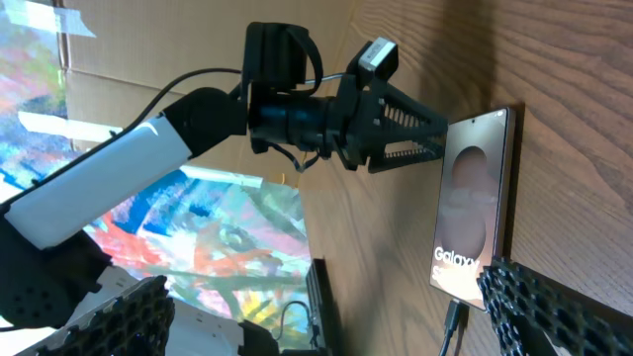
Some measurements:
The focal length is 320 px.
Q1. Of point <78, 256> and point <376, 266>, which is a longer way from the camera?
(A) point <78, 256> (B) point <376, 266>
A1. B

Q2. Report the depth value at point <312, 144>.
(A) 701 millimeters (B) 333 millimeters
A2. B

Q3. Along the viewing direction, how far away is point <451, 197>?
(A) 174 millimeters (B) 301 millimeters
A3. B

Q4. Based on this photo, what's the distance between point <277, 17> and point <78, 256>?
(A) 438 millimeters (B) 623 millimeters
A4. B

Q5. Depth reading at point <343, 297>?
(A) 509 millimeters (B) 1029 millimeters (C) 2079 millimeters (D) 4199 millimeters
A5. A

